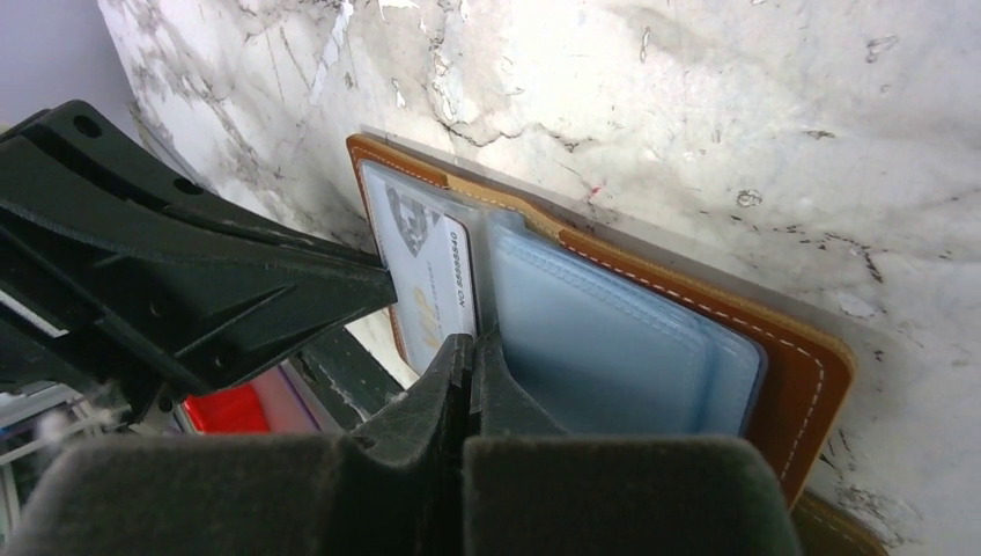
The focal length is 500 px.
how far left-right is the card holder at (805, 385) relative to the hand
Roughly 58mm right.
